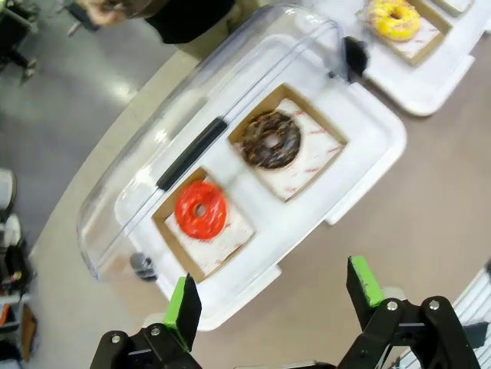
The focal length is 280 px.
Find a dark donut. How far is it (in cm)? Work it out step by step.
Pixel: (277, 123)
Edges: (242, 139), (300, 139)
Span in the image = 300 − 242 = 58 px
Actual span ≈ 8.7 cm
Distance = focal length × actual span / span in the image = 280 × 8.7 / 58 = 42.0 cm
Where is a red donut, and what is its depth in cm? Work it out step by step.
Pixel: (200, 211)
Edges: (201, 181), (201, 239)
Span in the image = 239 − 181 = 58 px
Actual span ≈ 9.1 cm
Distance = focal length × actual span / span in the image = 280 × 9.1 / 58 = 43.9 cm
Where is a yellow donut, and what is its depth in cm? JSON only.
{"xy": [396, 19], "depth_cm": 37.5}
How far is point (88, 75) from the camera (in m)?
1.901
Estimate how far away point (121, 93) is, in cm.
173.4
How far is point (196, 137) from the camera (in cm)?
25.6
